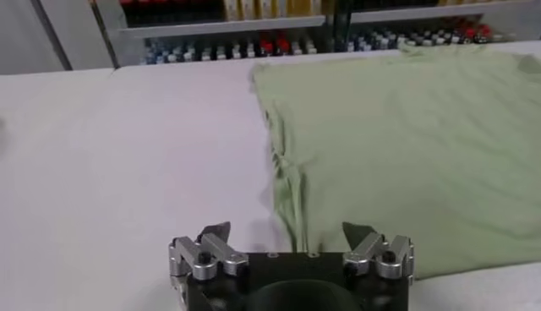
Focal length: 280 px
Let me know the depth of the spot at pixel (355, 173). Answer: 32.0 cm
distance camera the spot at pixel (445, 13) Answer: 124.4 cm
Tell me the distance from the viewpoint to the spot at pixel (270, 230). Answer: 26.7 cm
